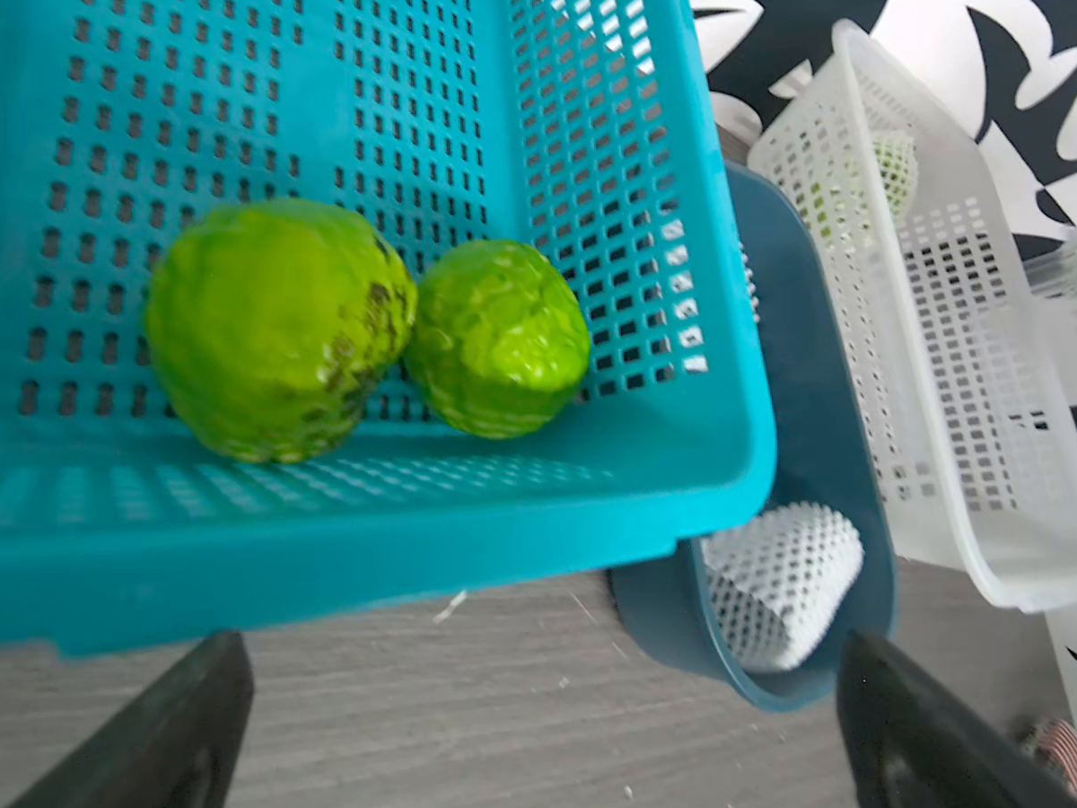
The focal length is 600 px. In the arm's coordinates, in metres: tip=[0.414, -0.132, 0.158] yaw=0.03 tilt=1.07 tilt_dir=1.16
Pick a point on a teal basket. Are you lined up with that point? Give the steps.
Teal basket: at (213, 555)
Spot straight below the gripper: (273, 650)
Gap right in the image ≈ -0.044 m
Gap up in the image ≈ 0.015 m
Image right, in the arm's axes = (cos(yaw), sin(yaw)) = (cos(0.03), sin(0.03)) = (1.000, 0.030)
Image up, in the arm's axes = (-sin(yaw), cos(yaw)) = (-0.030, 1.000)
Move = gap right * image right + gap up * image up = -0.044 * (1.000, 0.030) + 0.015 * (-0.030, 1.000) = (-0.044, 0.014) m
Target = tip + move = (0.414, -0.132) + (-0.044, 0.014) = (0.370, -0.118) m
Length of the move = sqrt((-0.044)^2 + 0.014^2) = 0.046 m
Lined up (within 0.02 m)? 0.046 >= 0.02, so no
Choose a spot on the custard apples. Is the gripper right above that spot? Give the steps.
Custard apples: at (278, 328)
Spot straight below the gripper: (273, 650)
Gap right in the image ≈ -0.033 m
Gap up in the image ≈ 0.070 m
Image right, in the arm's axes = (cos(yaw), sin(yaw)) = (cos(0.03), sin(0.03)) = (1.000, 0.030)
Image up, in the arm's axes = (-sin(yaw), cos(yaw)) = (-0.030, 1.000)
Move = gap right * image right + gap up * image up = -0.033 * (1.000, 0.030) + 0.070 * (-0.030, 1.000) = (-0.035, 0.069) m
Target = tip + move = (0.414, -0.132) + (-0.035, 0.069) = (0.379, -0.063) m
Length of the move = sqrt((-0.035)^2 + 0.069^2) = 0.077 m
Lined up (within 0.02 m)? 0.077 >= 0.02, so no
